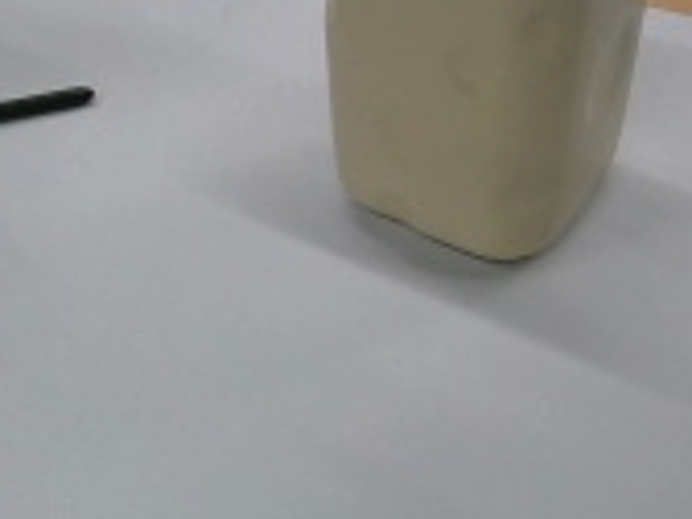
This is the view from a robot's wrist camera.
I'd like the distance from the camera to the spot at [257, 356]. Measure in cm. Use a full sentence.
The spot at [257, 356] lies at roughly 27.1 centimetres from the camera.
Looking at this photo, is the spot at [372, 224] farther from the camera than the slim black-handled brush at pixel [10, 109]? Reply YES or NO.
NO
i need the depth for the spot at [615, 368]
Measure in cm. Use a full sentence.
The z-distance from the camera to the spot at [615, 368] is 26.4 centimetres.
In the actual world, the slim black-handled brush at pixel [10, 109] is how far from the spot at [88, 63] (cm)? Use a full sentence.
From the slim black-handled brush at pixel [10, 109] to the spot at [88, 63] it is 4.9 centimetres.
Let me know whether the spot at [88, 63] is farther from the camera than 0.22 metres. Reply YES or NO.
YES
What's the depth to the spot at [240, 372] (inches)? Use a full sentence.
From the lens, the spot at [240, 372] is about 10.5 inches away.
